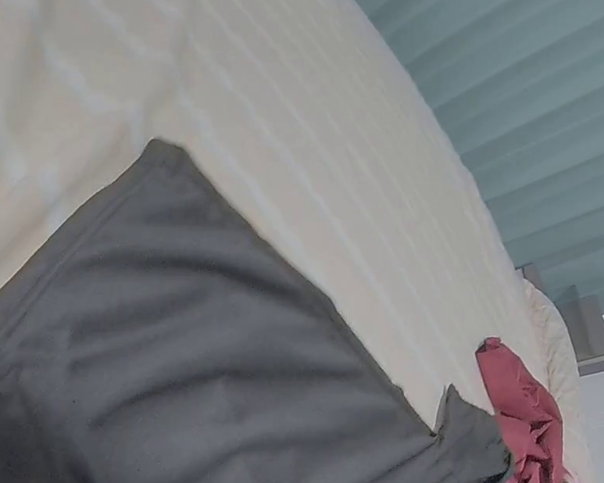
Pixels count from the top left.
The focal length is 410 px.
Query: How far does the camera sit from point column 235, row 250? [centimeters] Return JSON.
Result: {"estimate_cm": 24.9}
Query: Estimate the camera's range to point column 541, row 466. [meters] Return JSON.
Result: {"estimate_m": 0.539}
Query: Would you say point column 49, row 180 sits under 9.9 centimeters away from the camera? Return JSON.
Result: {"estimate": false}
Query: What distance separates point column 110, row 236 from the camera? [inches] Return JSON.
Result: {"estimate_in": 7.4}
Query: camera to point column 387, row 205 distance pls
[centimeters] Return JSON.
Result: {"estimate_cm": 54.1}
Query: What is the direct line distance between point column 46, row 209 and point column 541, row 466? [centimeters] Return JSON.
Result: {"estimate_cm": 71.4}
